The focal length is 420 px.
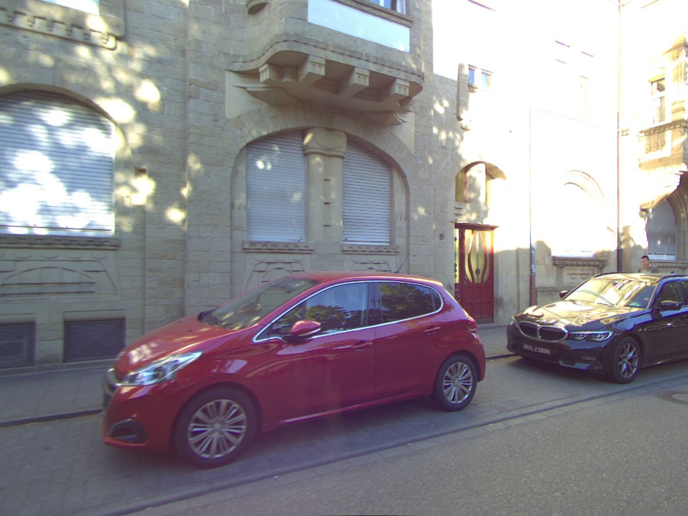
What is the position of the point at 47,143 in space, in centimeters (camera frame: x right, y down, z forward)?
(-415, -155, 629)

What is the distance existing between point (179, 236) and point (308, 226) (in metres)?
2.10

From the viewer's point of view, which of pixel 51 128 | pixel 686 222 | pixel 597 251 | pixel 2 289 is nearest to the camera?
pixel 2 289

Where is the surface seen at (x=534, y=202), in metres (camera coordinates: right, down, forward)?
(4.84, -1.36, 10.43)

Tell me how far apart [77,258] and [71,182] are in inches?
42.3

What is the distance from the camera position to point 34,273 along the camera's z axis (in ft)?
19.9

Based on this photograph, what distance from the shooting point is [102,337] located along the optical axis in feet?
21.2

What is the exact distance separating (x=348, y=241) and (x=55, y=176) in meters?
4.51

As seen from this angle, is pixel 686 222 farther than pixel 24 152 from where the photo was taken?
Yes

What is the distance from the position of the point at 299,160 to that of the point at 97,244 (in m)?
3.37

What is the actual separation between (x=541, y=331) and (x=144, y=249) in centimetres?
600

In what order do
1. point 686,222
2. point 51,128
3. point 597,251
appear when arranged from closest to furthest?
point 51,128 < point 597,251 < point 686,222

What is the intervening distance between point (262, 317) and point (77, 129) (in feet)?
15.7

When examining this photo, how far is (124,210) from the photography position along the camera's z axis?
650 centimetres

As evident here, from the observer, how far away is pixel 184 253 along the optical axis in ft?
21.6

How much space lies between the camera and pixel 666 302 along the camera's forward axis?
19.6ft

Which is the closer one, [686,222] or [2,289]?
[2,289]

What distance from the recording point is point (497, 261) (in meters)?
10.2

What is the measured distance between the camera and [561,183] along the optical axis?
1133cm

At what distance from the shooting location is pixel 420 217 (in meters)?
8.46

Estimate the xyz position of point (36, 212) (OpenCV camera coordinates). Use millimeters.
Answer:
(-4258, -608, 6228)

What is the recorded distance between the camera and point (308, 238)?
754cm

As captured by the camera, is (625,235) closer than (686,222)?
Yes
